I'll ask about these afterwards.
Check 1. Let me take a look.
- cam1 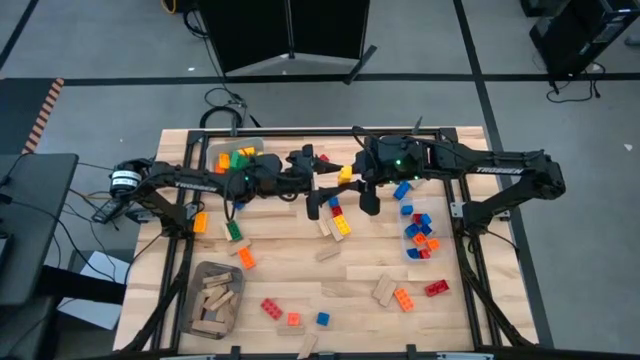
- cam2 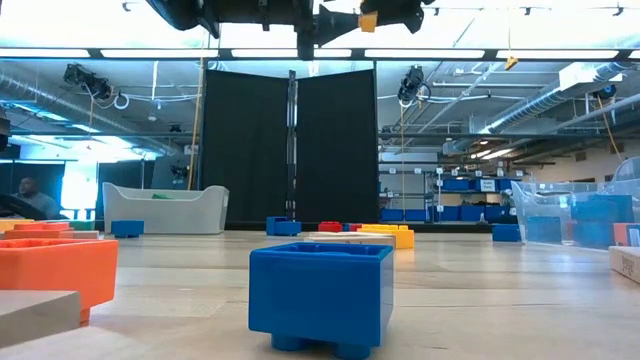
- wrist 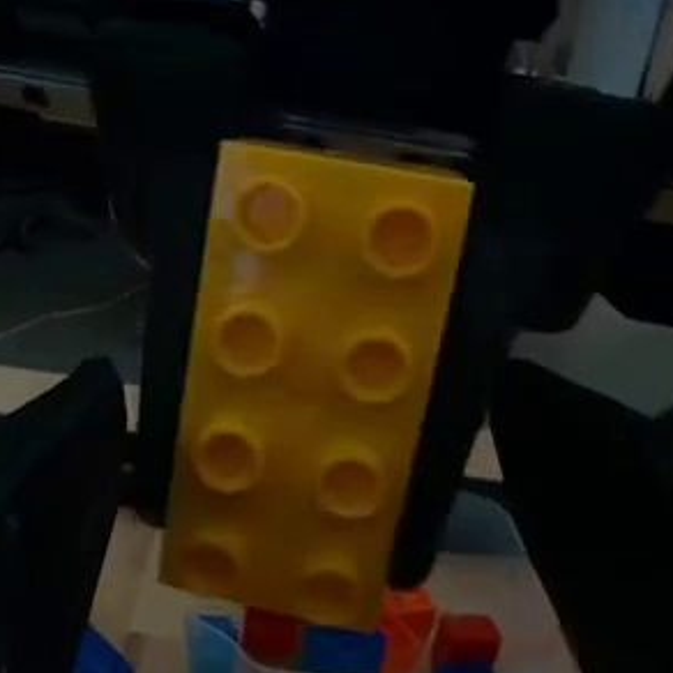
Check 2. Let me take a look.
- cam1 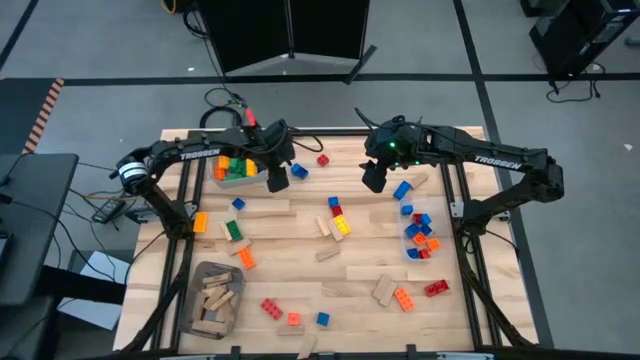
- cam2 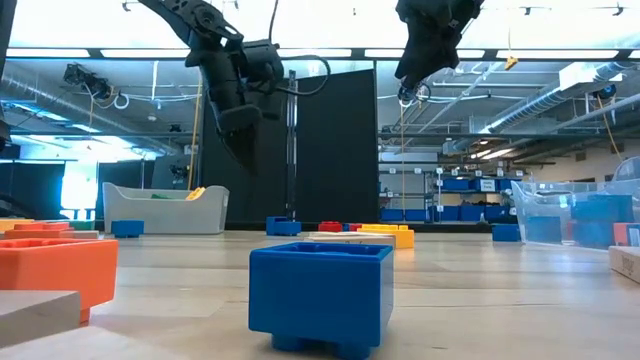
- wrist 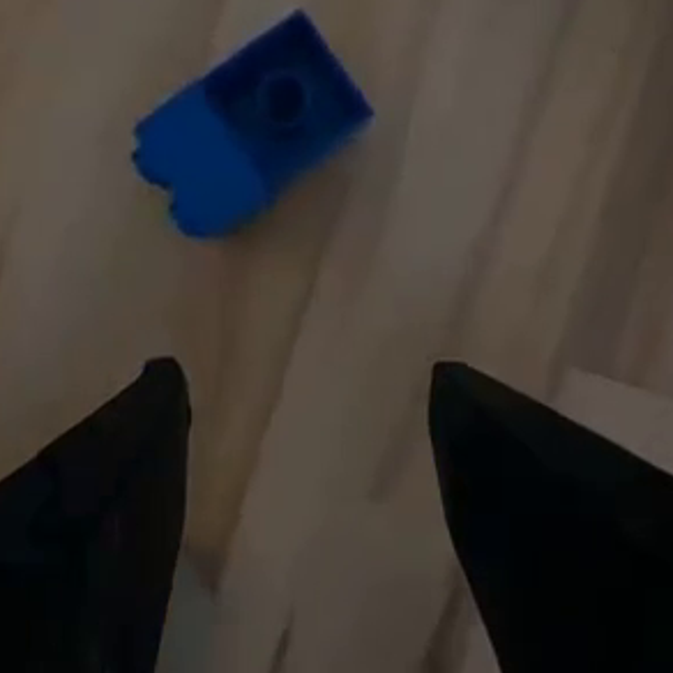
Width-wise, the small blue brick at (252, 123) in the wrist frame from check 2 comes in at 3.4 centimeters.
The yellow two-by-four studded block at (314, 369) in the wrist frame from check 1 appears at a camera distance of 9.4 centimeters.
